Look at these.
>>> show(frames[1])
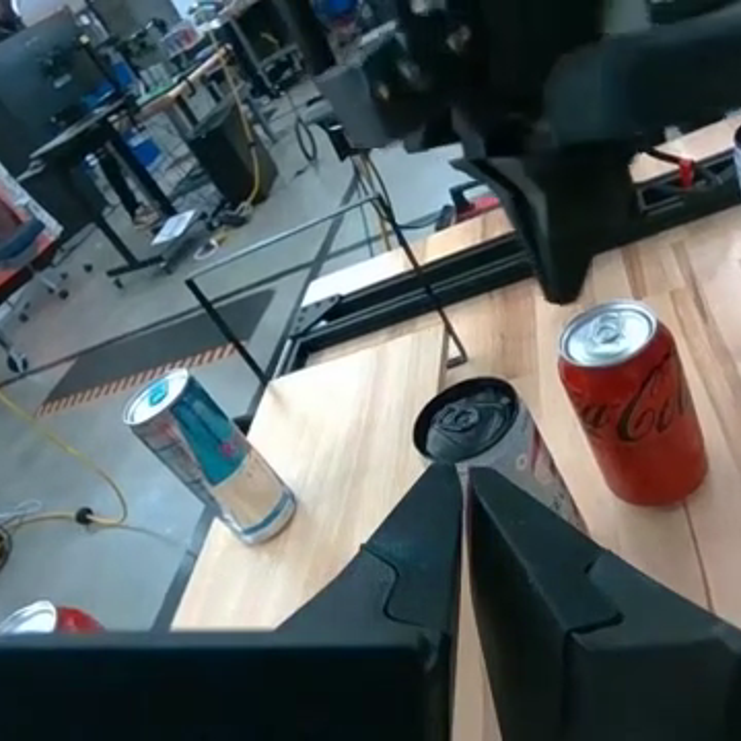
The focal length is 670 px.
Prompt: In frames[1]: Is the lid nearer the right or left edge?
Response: right

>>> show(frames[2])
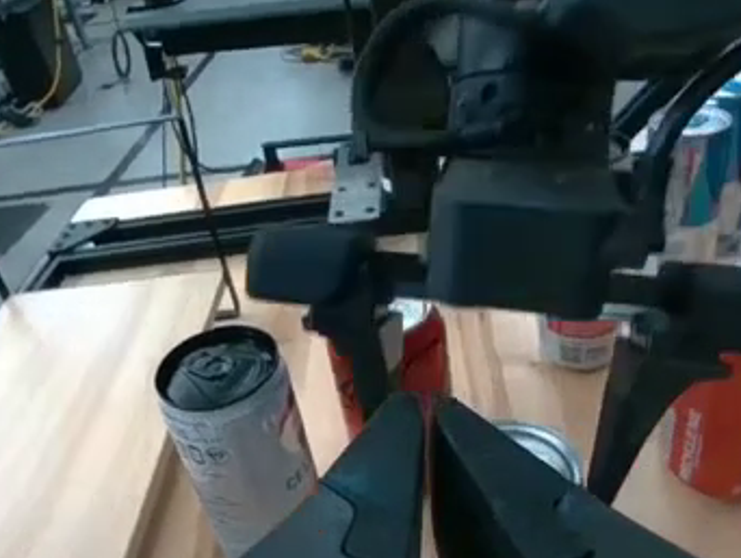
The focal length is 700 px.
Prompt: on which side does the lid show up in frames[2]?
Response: left

